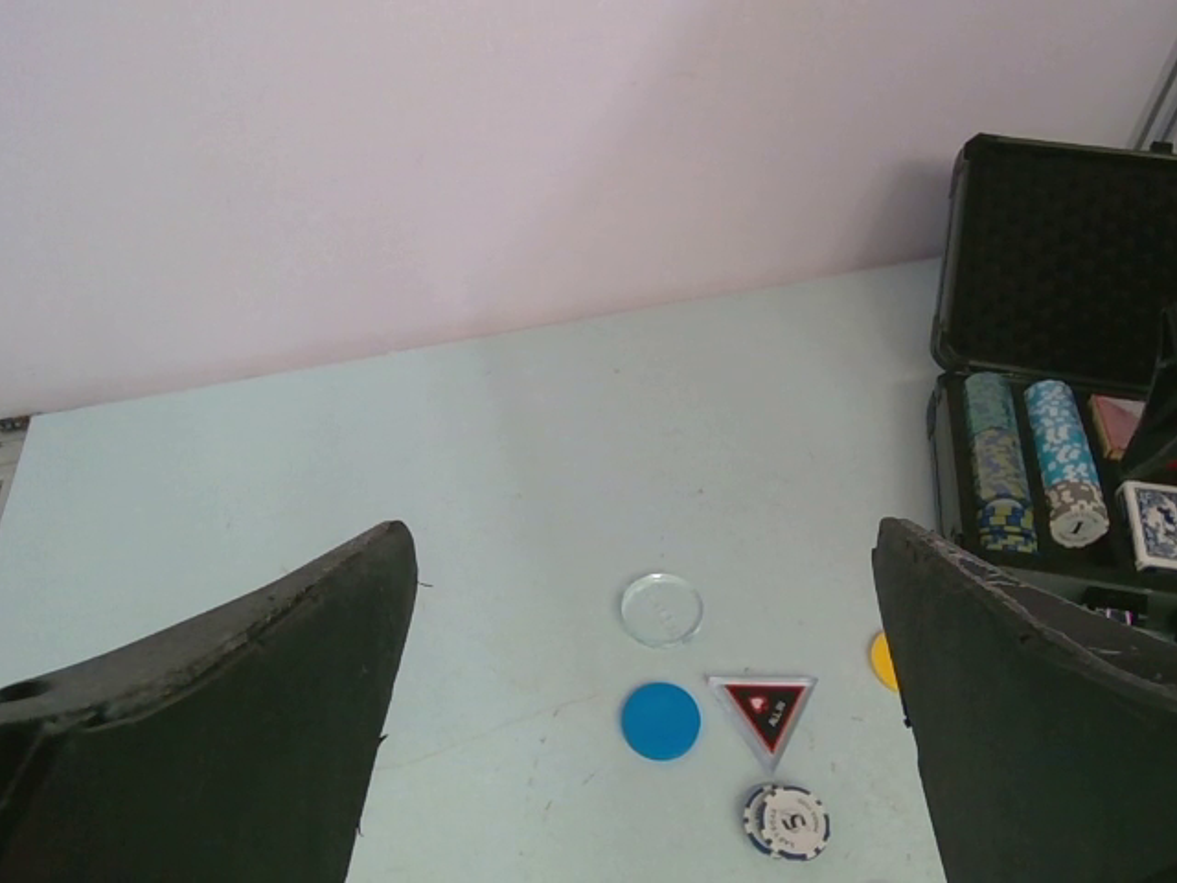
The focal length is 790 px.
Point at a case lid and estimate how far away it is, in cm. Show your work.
Pixel: (1078, 219)
Opposite edges: (1093, 380), (1118, 152)
Size in the image = sqrt((1118 - 1093)^2 + (380 - 152)^2) = 229 px
Real size: about 19.6 cm
Depth = focal length * real size / size in the image = 790 * 19.6 / 229 = 67.6 cm
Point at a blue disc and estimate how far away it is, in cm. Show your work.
Pixel: (661, 716)
Opposite edges: (622, 722), (699, 722)
Size in the image = 699 - 622 = 77 px
Real size: about 4.9 cm
Depth = focal length * real size / size in the image = 790 * 4.9 / 77 = 50.3 cm
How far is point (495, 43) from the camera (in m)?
0.59
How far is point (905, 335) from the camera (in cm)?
78.4
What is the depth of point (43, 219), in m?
0.58
